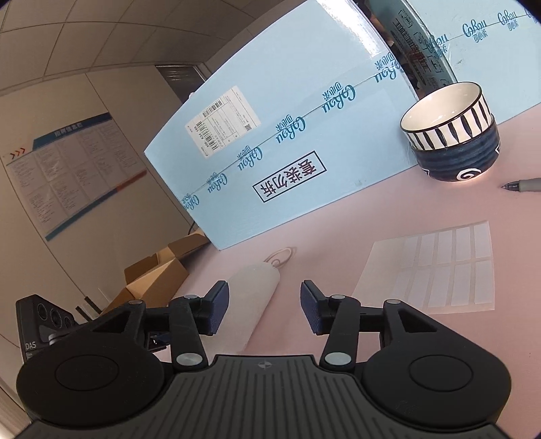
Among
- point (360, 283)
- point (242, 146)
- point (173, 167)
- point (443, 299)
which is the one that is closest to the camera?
point (443, 299)

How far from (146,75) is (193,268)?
3.126 meters

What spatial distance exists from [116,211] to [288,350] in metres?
1.976

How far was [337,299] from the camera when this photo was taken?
9.5 centimetres

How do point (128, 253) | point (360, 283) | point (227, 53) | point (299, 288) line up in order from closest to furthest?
1. point (360, 283)
2. point (299, 288)
3. point (128, 253)
4. point (227, 53)

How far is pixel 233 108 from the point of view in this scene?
1.200 ft

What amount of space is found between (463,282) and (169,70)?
12.991 ft

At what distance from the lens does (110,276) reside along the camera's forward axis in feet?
5.066

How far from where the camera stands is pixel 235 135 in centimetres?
39.3

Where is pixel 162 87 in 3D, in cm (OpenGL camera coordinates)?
(-129.1, 179.5, -273.6)

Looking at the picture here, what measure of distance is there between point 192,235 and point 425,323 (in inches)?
25.39

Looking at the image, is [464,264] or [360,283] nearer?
[464,264]

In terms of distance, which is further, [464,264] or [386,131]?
[386,131]

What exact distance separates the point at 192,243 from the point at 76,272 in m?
1.307

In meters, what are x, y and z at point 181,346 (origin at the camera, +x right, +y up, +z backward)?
(-0.023, -0.034, -0.063)

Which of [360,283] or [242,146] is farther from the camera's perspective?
[242,146]

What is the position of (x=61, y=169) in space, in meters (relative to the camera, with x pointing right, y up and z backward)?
(-1.540, 0.438, -1.447)

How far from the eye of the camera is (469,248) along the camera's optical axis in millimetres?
144

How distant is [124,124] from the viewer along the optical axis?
2.076 meters

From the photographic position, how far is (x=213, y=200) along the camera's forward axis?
48.5cm

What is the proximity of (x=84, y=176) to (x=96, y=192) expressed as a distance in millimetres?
173

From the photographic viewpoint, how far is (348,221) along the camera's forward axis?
309 mm

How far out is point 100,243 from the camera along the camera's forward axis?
61.90 inches
